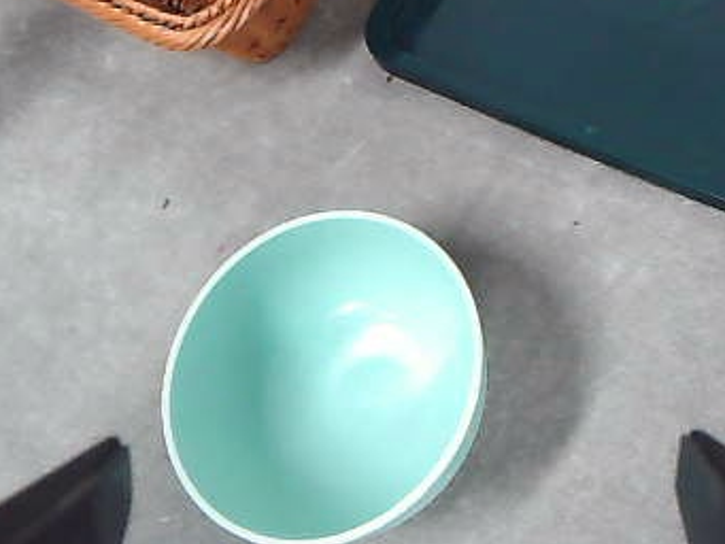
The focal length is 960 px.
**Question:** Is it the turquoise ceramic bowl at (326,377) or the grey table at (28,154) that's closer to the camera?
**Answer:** The turquoise ceramic bowl is closest.

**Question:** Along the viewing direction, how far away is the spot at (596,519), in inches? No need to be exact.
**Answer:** Approximately 13 inches.

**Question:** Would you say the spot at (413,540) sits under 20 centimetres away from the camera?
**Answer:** No

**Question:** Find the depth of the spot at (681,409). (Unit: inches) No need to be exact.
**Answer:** I'd say 13 inches.

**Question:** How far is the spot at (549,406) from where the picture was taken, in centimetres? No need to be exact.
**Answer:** I'd say 35 centimetres.

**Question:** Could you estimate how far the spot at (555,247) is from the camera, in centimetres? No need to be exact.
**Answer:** Looks like 37 centimetres.

